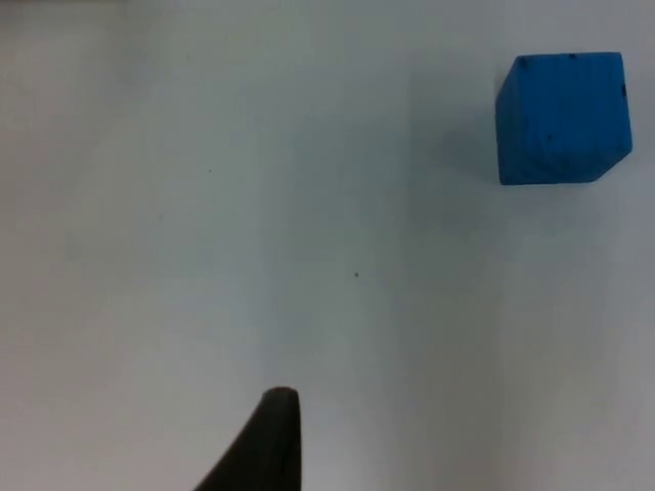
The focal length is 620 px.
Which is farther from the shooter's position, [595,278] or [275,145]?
[275,145]

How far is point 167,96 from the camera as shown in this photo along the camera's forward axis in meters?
0.359

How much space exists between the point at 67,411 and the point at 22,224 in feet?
0.351

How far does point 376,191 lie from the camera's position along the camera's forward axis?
340mm

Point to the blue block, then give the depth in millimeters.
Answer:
(563, 117), 289 millimeters

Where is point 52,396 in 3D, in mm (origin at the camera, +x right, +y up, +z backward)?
(-143, -70, -329)

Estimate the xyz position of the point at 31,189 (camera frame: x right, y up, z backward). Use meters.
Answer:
(-0.166, 0.041, -0.353)

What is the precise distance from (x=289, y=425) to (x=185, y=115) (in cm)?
28.9

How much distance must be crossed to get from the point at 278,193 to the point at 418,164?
0.256 ft

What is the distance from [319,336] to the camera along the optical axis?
0.327 m

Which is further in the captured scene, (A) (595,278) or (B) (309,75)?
(B) (309,75)

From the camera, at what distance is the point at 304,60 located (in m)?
0.358

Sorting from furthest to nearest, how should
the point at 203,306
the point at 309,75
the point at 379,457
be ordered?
the point at 309,75 → the point at 203,306 → the point at 379,457

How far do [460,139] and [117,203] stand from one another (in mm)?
193

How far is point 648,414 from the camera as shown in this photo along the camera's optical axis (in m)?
0.309

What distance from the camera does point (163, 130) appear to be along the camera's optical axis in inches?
13.99

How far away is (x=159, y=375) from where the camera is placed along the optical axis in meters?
0.328

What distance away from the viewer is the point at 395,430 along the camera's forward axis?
31.5 centimetres
